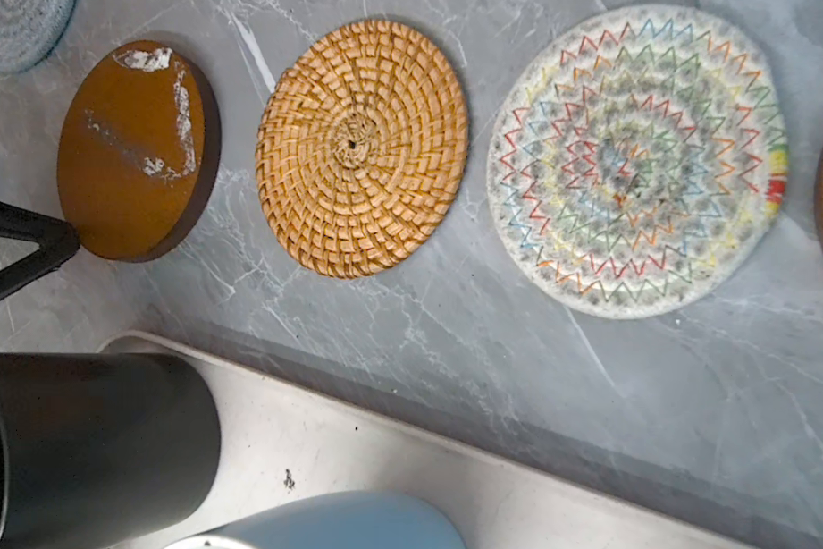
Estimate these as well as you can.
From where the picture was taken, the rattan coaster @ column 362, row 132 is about 27 cm away.
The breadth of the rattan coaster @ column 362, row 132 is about 10 cm.
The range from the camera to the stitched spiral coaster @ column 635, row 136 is 22 cm.
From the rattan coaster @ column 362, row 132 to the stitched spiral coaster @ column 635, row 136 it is 12 cm.
